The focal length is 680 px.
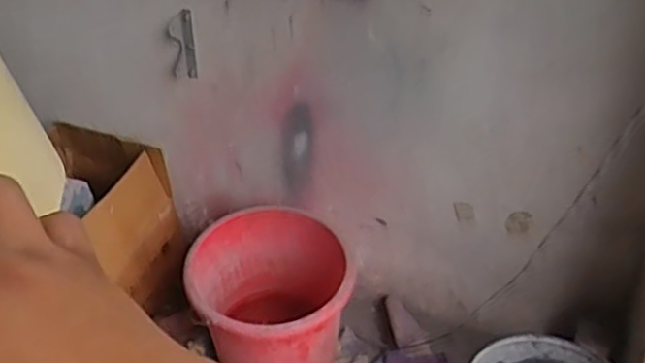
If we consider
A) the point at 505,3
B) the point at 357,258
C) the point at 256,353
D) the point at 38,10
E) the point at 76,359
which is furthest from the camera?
the point at 357,258

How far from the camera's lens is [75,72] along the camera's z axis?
1.652 meters

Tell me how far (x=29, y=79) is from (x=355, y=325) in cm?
104.3

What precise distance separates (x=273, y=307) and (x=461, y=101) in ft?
2.553

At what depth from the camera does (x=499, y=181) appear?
5.015 ft

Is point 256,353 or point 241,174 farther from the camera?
point 241,174

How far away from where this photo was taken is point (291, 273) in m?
1.764

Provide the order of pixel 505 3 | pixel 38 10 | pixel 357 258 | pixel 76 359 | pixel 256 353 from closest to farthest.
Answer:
pixel 76 359
pixel 505 3
pixel 256 353
pixel 38 10
pixel 357 258

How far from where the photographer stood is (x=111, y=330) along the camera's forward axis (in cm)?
21.5

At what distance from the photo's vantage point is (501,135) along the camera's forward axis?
57.69 inches

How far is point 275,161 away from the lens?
1.642m

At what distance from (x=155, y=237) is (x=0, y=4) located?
675 mm

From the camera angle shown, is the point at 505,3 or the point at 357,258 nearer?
the point at 505,3

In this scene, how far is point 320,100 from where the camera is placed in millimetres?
1492

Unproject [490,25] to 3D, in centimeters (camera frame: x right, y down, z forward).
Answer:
(30.8, -28.7, 127.8)

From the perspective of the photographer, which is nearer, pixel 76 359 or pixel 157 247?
pixel 76 359

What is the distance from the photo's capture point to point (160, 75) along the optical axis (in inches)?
62.02

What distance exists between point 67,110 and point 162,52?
0.378m

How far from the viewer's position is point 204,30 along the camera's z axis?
1.478 meters

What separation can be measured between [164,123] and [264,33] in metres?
0.387

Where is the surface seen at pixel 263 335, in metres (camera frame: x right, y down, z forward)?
(-0.120, 0.310, 1.360)

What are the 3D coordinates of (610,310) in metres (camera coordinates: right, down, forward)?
(0.622, 0.279, 1.522)

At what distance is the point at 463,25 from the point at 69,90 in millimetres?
994
